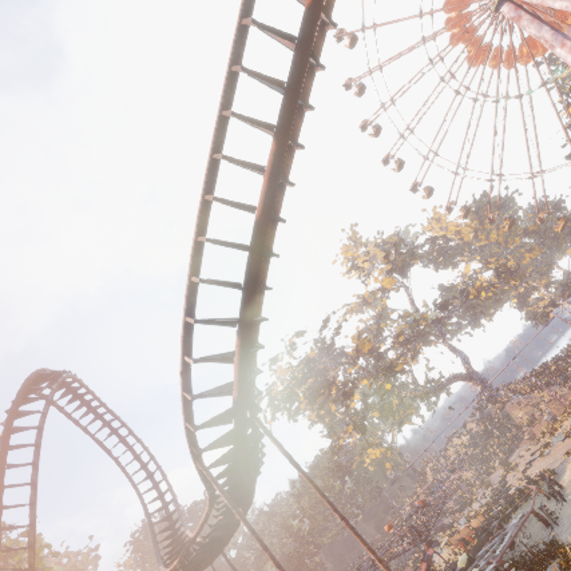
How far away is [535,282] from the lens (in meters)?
73.7

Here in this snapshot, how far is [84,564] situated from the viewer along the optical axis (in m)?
69.1

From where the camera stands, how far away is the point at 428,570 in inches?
873

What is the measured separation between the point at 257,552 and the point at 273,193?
235 ft

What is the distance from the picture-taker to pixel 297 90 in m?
9.87

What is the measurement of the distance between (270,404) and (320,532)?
116 feet

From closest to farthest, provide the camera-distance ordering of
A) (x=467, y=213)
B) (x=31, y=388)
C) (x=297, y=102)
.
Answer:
(x=297, y=102) < (x=31, y=388) < (x=467, y=213)

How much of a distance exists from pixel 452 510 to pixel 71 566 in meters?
64.1

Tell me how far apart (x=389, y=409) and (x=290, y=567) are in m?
30.9

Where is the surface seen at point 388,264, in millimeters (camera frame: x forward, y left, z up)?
(65068, -15502, 2826)

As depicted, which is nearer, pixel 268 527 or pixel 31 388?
pixel 31 388

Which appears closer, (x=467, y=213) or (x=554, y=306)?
(x=467, y=213)

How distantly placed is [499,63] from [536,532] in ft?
139

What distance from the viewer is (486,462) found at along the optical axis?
4359cm

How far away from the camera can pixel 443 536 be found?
34.0m

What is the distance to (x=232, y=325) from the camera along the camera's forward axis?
10.2m

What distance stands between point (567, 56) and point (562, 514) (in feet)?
122

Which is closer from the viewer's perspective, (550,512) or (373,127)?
(550,512)

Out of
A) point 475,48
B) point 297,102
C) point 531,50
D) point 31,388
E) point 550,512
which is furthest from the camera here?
point 475,48

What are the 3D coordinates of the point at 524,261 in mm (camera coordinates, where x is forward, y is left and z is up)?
(68614, -38015, 3410)

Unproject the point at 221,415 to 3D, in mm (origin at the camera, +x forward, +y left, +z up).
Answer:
(11038, 1703, -3487)

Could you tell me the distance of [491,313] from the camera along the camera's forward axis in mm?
72784

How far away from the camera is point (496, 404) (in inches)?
1964
